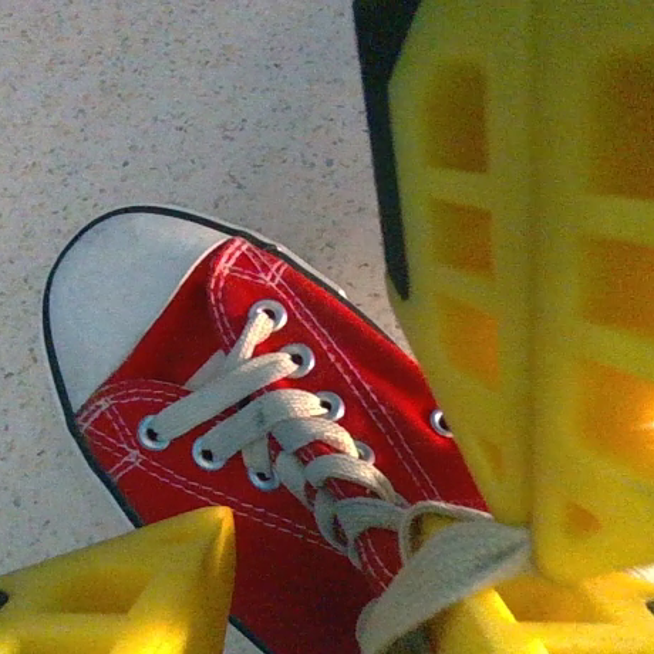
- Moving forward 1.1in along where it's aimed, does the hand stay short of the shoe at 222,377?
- yep
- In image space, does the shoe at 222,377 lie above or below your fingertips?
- In the picture, the shoe at 222,377 is above the fingertips.
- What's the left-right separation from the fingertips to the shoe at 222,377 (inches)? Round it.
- 1in left, more or less.
